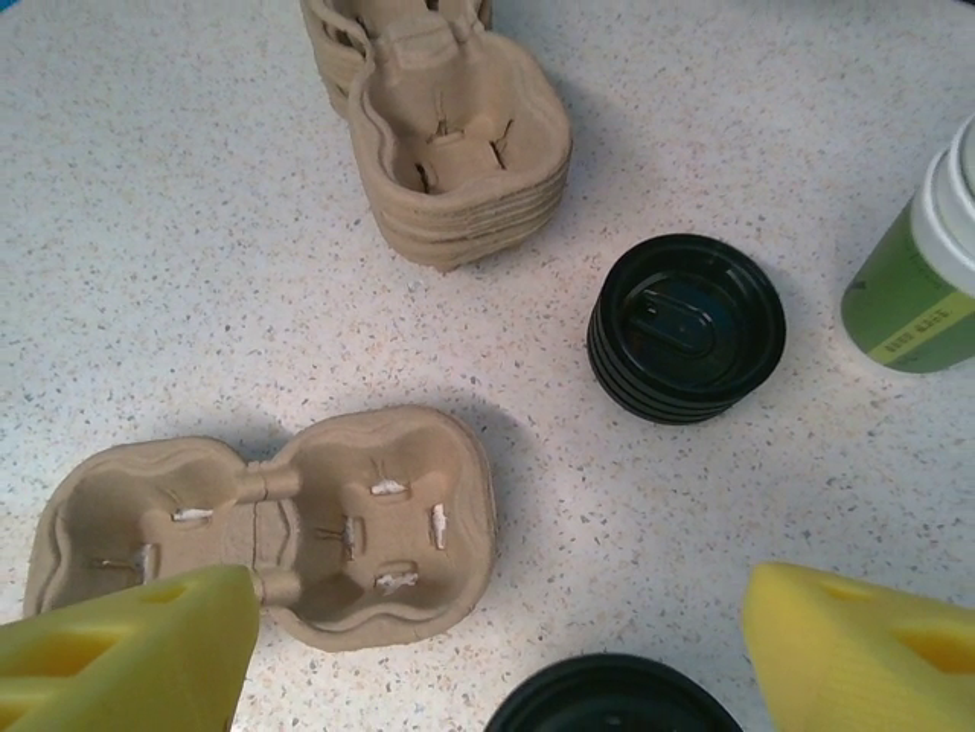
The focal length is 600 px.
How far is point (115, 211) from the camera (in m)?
0.403
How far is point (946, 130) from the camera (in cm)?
38.8
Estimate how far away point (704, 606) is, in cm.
28.6
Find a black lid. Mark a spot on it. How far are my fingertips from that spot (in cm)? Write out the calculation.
Where the fingertips would meet: pixel (498, 593), depth ≈ 9.3 cm
Black lid: pixel (689, 319), depth ≈ 30.2 cm
Ahead = object depth - fingertip depth = 30.2 - 9.3 = 20.9 cm
Right of the fingertips ≈ 10.0 cm
Down from the fingertips ≈ -6.1 cm
Total distance = sqrt(ahead^2 + right^2 + down^2) = sqrt(20.9^2 + 10.0^2 + (-6.1)^2) = 24.0 cm
